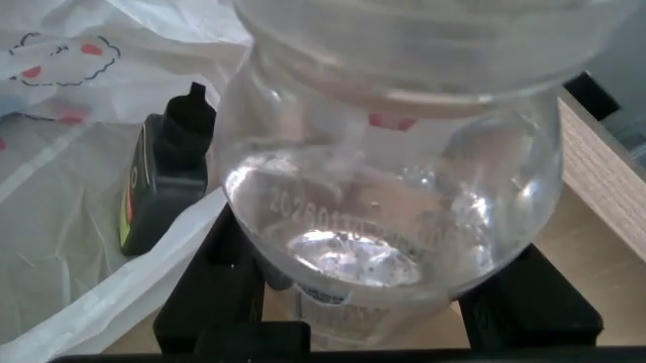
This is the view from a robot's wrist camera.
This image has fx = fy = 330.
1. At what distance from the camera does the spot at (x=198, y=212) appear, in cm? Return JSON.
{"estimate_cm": 18.6}
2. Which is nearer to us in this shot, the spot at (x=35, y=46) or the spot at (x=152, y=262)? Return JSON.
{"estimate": "spot at (x=152, y=262)"}
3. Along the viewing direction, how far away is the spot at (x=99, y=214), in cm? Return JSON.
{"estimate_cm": 24.8}
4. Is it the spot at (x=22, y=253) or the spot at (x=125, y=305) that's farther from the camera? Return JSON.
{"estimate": "spot at (x=22, y=253)"}
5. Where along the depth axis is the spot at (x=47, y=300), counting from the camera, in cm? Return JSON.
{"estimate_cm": 20.3}
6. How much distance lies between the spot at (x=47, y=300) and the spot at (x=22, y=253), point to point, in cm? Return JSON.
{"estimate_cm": 3.6}
